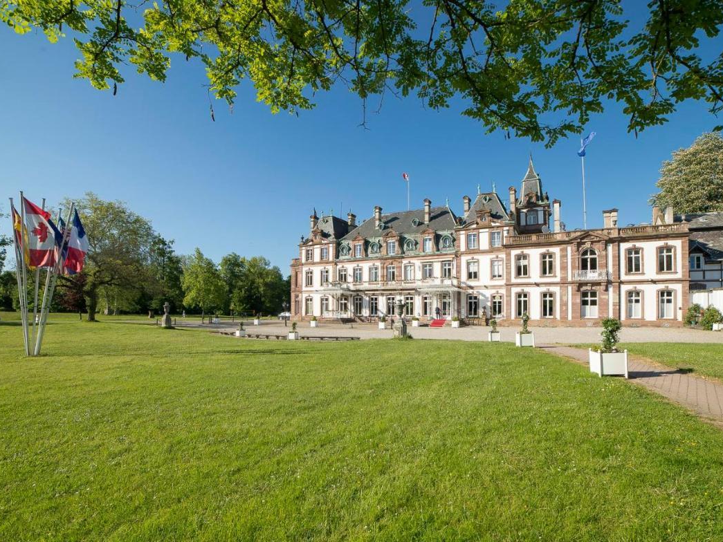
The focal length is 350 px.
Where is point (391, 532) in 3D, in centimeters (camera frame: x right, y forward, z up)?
(26, 296, -224)

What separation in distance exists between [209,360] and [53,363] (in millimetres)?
5073

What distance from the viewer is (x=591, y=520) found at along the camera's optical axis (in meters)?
3.05

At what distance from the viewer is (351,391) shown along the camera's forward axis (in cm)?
777

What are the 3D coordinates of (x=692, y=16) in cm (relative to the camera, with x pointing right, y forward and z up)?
(293, 300, 226)

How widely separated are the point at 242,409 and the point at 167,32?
20.0ft

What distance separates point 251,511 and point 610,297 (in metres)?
33.1

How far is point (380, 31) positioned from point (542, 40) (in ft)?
6.40

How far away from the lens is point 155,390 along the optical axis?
8.25 meters

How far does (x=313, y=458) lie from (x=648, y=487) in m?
3.64

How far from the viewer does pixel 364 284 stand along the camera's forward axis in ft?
138

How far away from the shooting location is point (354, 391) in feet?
25.5

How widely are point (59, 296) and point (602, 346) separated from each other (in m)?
64.5

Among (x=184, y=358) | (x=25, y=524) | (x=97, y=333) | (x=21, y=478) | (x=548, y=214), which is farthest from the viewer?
(x=548, y=214)

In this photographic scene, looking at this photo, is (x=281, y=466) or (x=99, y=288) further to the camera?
(x=99, y=288)

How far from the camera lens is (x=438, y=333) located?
25.4 metres

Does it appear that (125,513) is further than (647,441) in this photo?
No

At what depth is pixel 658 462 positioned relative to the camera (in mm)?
3872

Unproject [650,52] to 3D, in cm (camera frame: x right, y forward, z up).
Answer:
(303, 355, 229)

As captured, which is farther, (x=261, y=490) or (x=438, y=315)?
(x=438, y=315)

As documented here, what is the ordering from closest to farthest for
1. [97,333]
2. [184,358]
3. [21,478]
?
[21,478], [184,358], [97,333]

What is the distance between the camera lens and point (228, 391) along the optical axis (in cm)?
808

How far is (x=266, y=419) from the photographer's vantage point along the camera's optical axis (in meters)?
5.98
